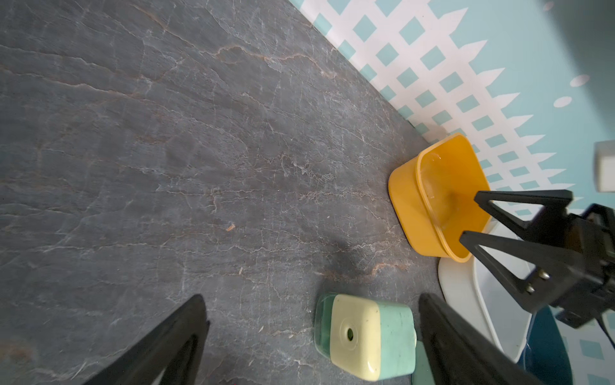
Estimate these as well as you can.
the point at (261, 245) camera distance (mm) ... 219
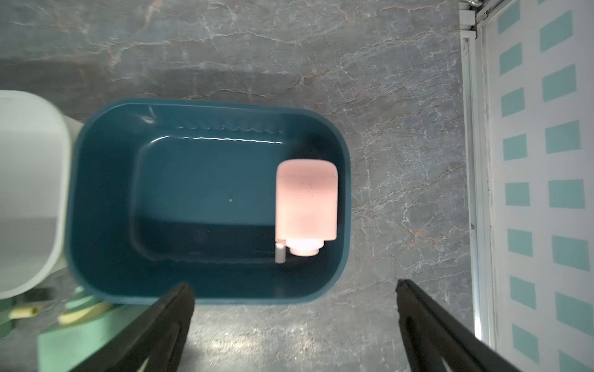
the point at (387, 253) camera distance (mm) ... 260
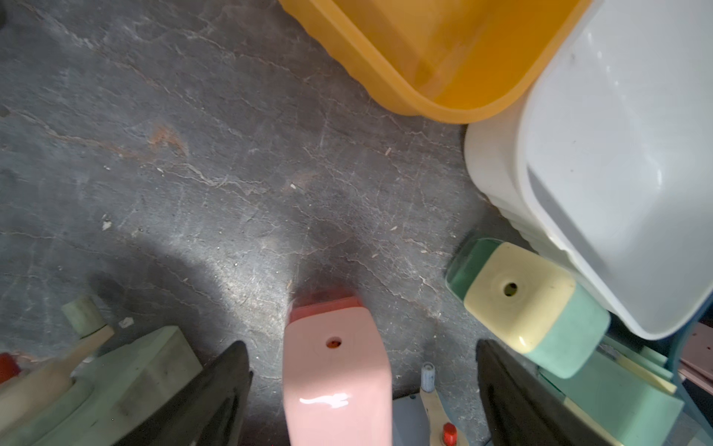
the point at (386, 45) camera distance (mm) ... 159
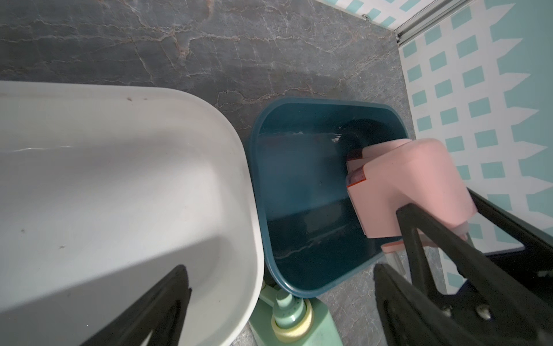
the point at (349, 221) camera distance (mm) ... 284
